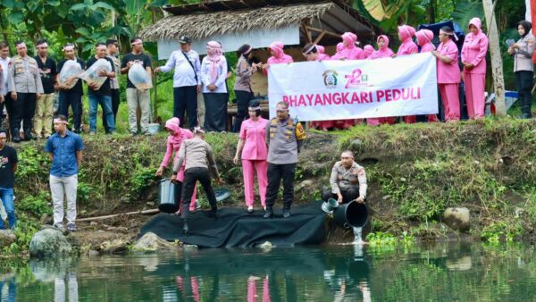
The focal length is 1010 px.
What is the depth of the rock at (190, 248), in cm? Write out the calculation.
Edges: (182, 247), (198, 248)
Real size ≈ 25.1 cm
Size in the image = √((198 − 182)² + (248 − 247)²) = 16 px
Depth = focal length × real size ÷ size in the image = 1010 × 25.1 ÷ 16 = 1584.4 cm
